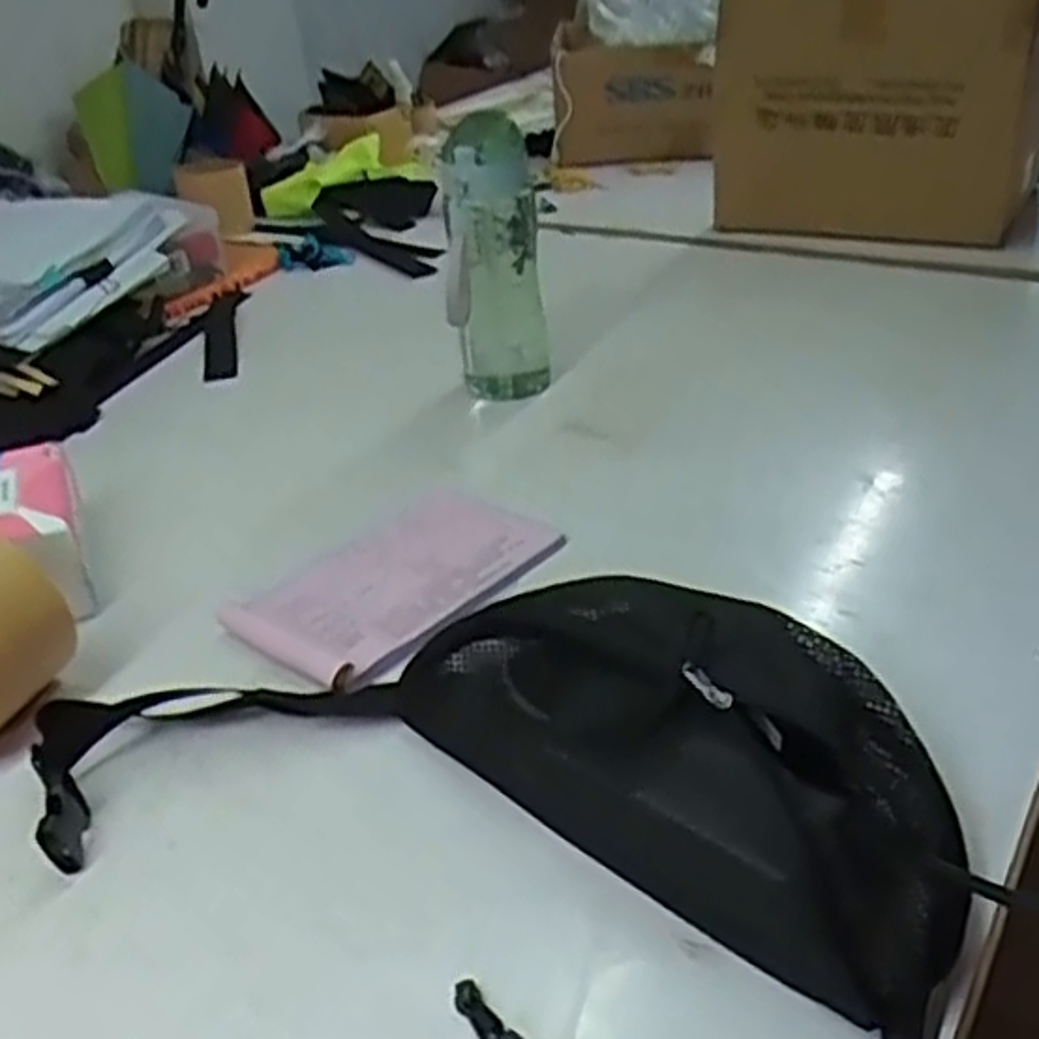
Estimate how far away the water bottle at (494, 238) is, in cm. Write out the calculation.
Opposite edges: (480, 110), (506, 400)
Real size ≈ 22.7 cm
Apparent size = sqrt((506 - 480)^2 + (400 - 110)^2) = 291 px
Focal length ≈ 1080 px
Distance = focal length * real size / apparent size = 1080 * 22.7 / 291 = 84.2 cm
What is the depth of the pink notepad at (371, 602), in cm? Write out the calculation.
Opposite edges: (270, 657), (535, 518)
Real size ≈ 18.6 cm
Apparent size = sqrt((535 - 270)^2 + (657 - 518)^2) = 299 px
Distance = focal length * real size / apparent size = 1080 * 18.6 / 299 = 67.2 cm
